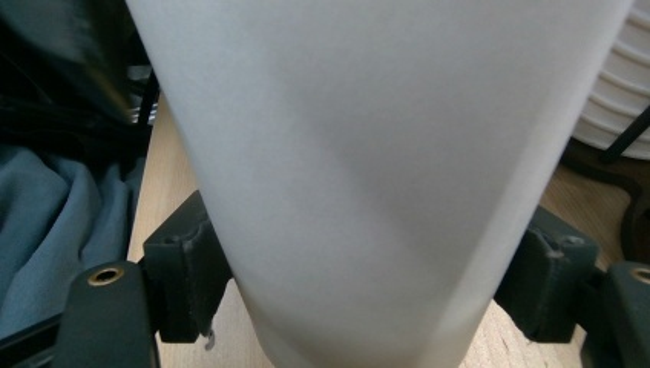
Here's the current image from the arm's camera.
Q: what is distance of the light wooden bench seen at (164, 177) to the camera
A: Roughly 25.1 cm.
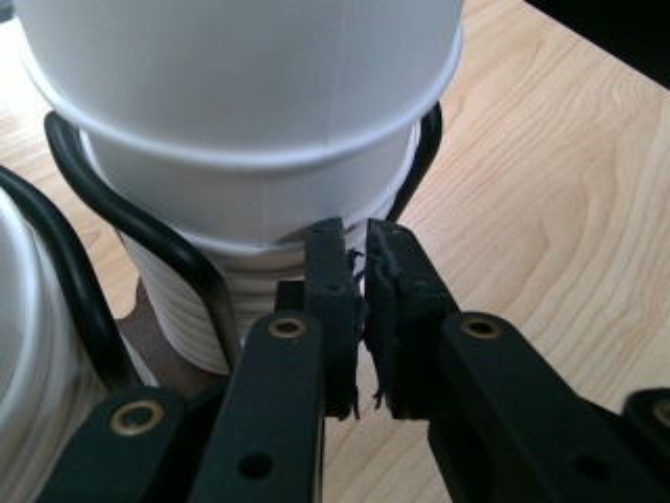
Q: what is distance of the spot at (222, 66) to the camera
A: Roughly 6.7 cm.
